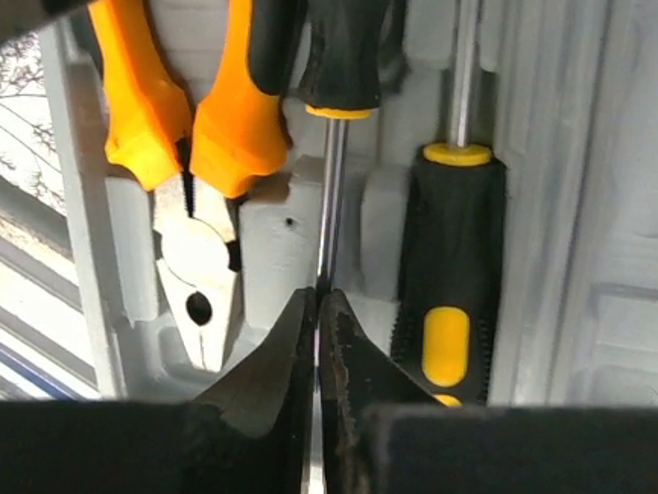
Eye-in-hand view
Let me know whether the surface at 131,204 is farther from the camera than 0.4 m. Nope.
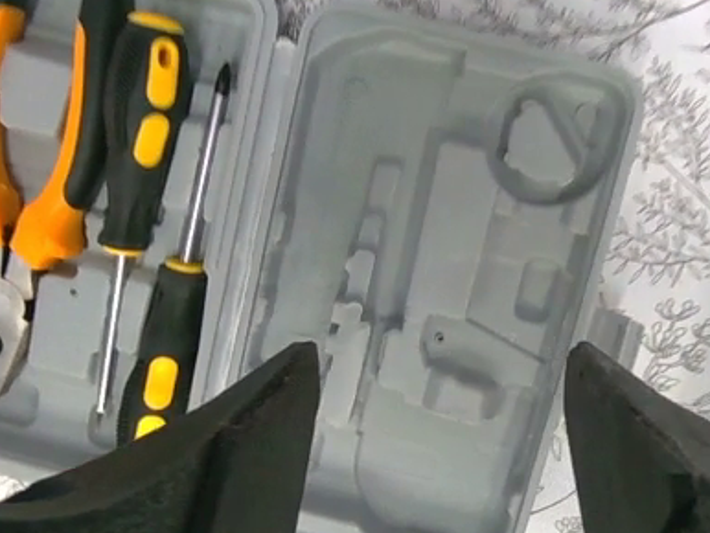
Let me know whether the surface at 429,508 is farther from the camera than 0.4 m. Nope.
